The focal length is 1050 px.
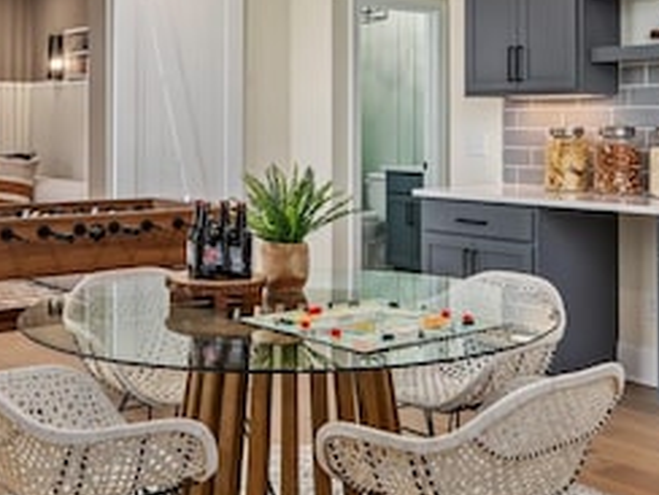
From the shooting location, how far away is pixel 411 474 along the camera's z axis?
2.15 metres

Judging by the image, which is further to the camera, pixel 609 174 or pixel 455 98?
pixel 455 98

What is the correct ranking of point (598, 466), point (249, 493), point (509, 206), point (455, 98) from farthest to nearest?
1. point (455, 98)
2. point (509, 206)
3. point (598, 466)
4. point (249, 493)

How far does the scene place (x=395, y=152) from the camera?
7.25m

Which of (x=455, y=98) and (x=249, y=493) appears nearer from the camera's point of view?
(x=249, y=493)

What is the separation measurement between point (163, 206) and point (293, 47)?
93.5 inches

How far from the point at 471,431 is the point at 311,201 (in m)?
1.00

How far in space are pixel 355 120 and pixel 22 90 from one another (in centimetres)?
459

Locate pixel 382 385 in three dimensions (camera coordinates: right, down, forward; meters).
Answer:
(0.13, 0.33, 2.61)

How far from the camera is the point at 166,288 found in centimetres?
310

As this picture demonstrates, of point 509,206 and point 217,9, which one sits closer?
point 509,206

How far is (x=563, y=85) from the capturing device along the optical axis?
15.3ft

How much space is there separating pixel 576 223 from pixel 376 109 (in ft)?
8.63

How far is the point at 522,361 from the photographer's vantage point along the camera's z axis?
116 inches

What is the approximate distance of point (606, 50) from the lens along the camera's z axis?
15.0 feet

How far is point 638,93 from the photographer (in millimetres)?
4708

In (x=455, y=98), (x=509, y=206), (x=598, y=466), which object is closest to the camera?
(x=598, y=466)

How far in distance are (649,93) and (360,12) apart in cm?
247

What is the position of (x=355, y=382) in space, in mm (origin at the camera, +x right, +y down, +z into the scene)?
(64, 322, 2597)

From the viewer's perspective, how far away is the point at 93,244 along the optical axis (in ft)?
14.0

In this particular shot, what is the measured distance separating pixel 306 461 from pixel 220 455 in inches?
51.0

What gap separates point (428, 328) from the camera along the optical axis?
8.33 feet

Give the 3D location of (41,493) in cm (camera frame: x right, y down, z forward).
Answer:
(-59, 50, 223)
